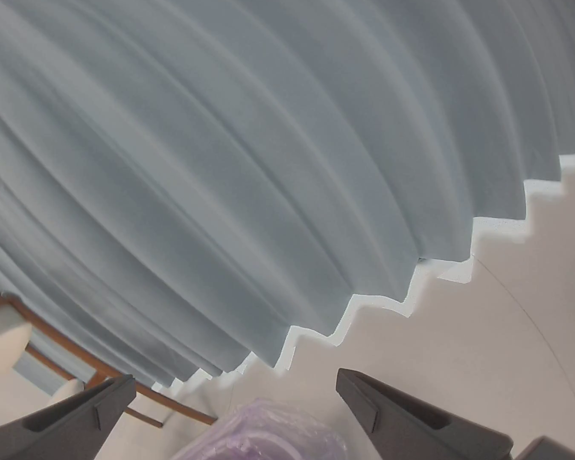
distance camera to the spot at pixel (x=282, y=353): 58.8cm
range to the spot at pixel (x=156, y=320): 49.5cm
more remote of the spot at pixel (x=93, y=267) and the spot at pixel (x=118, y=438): the spot at pixel (x=118, y=438)
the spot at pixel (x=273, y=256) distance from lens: 43.7cm
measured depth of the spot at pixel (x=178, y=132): 35.2cm
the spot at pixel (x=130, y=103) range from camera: 30.0cm
